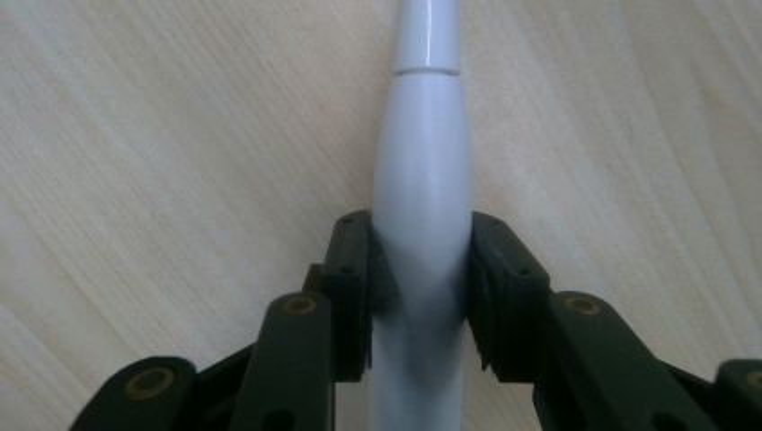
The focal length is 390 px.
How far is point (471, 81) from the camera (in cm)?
11.0
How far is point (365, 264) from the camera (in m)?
0.076
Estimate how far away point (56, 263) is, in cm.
11.7
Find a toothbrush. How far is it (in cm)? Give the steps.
Location: (421, 182)
Edges: (372, 215), (471, 216)
Size in pixels = sqrt((471 - 372)**2 + (216 - 215)**2) = 99 px
Physical size ~ 2.2 cm
Distance = focal length * physical size / size in pixels = 390 * 2.2 / 99 = 8.7 cm
